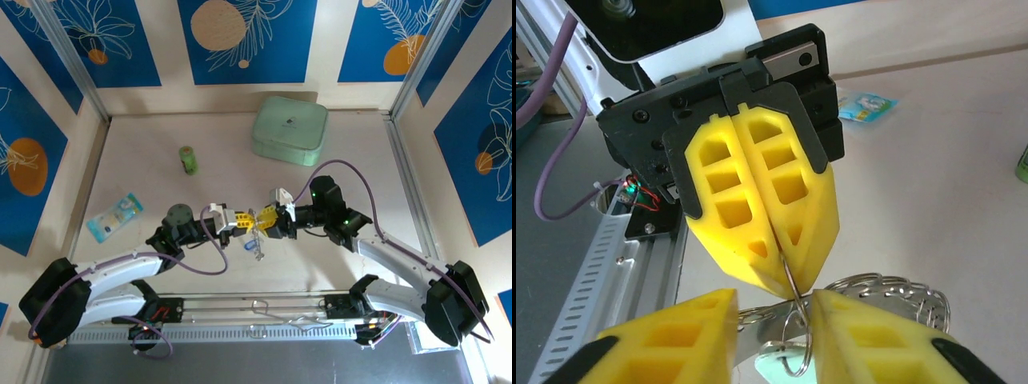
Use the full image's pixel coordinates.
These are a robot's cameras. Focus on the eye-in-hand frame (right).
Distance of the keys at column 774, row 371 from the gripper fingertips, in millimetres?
approx. 32 mm

